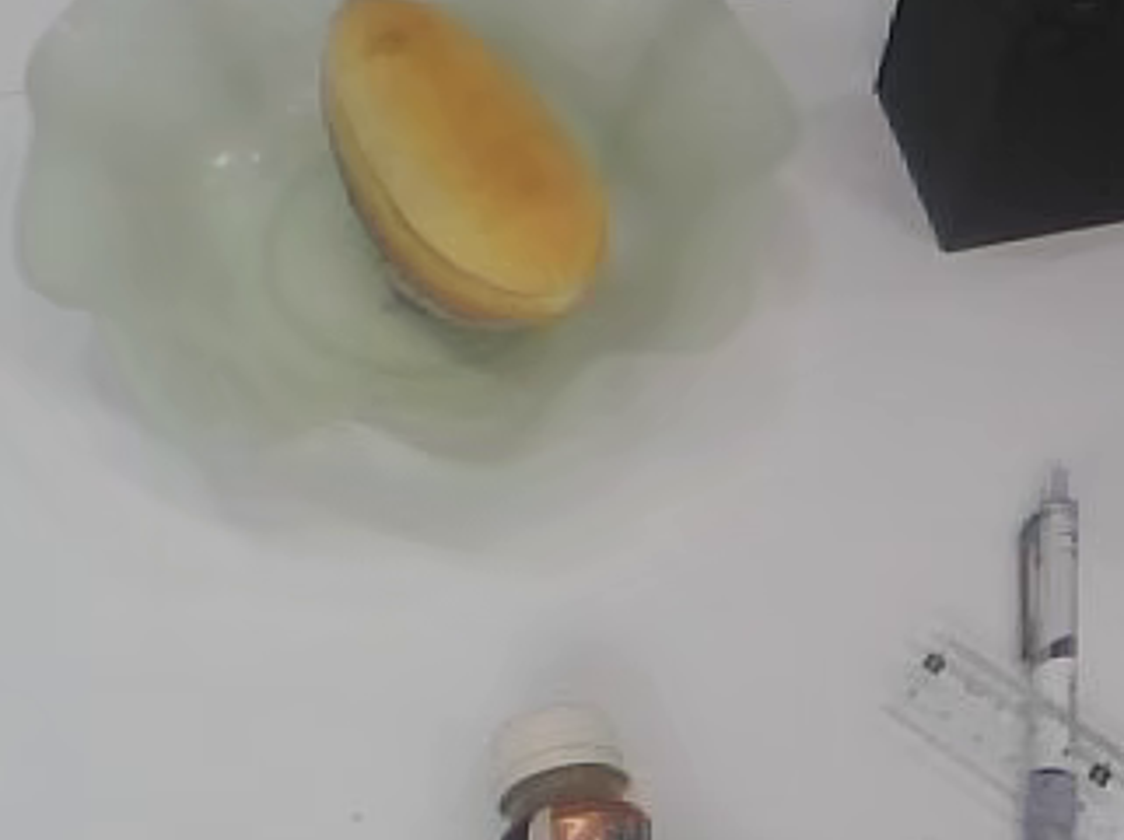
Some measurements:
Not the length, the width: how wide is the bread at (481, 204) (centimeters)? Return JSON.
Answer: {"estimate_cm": 6.1}
